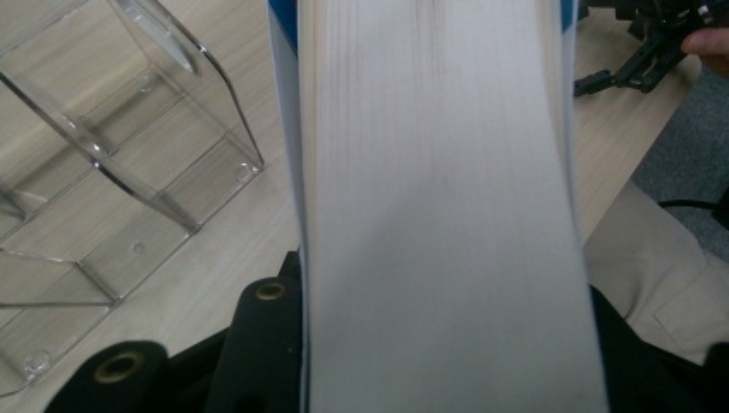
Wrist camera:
Input: the camera and the spot at (140, 277) more than 500mm apart?
Output: no
Input: the camera and the spot at (559, 214) more than 200mm apart?
Output: no
Input: the camera and the spot at (439, 202) more than 45mm apart?
Output: yes
Input: the camera and the spot at (700, 90) more than 700mm apart?
Output: yes
Input: the camera and the spot at (384, 129) more than 41mm apart?
Output: yes
Input: the camera and the spot at (657, 67) more than 240mm apart?
Output: yes
Input: Please tell me the depth of the spot at (167, 327) as seen from the camera.
Output: approx. 292mm
